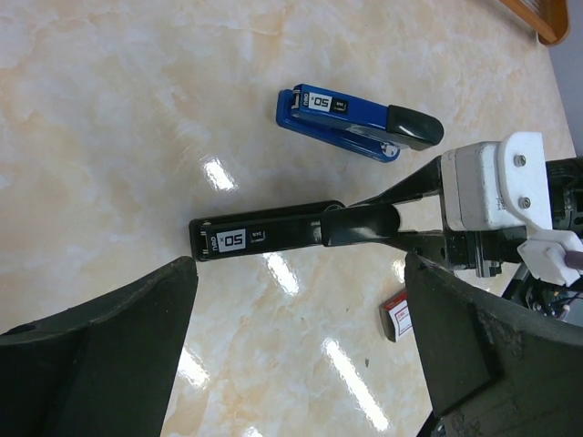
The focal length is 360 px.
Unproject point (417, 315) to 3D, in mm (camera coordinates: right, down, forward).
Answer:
(44, 35, 130)

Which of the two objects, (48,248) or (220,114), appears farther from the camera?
(220,114)

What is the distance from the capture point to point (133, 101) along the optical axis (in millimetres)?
244

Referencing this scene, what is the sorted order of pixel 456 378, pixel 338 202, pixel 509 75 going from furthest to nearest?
pixel 509 75
pixel 338 202
pixel 456 378

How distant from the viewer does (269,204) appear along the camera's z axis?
303mm

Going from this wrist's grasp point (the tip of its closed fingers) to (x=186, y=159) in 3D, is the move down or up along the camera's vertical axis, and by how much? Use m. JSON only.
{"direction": "up", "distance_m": 0.063}

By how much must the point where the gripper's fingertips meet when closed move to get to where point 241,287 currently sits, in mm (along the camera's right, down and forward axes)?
(-45, 36, 140)

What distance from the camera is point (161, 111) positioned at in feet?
0.834

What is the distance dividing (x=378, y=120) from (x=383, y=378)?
0.269 metres

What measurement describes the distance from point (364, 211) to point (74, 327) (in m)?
0.214

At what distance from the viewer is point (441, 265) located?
0.231 metres

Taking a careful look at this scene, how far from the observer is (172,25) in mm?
259

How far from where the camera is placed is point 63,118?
8.69 inches

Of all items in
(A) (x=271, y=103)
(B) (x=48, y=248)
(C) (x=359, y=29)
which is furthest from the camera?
(C) (x=359, y=29)

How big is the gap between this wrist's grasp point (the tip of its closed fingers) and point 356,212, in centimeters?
12.4

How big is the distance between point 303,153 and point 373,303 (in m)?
0.172

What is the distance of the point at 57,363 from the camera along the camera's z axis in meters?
0.066

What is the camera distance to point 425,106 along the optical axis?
42.4 cm

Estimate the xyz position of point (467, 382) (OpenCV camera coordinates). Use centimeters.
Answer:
(4.4, 4.2, 9.0)

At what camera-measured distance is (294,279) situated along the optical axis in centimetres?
31.8

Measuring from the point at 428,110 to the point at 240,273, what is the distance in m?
0.303

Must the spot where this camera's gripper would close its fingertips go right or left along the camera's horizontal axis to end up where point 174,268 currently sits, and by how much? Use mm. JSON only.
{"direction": "left", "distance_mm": 44}

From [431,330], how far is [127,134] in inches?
8.82

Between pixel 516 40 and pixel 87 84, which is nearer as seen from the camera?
pixel 87 84

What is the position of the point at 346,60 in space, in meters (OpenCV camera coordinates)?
(0.050, -0.159, 0.354)

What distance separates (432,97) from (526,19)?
9.28 inches

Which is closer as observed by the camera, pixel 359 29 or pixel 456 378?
pixel 456 378
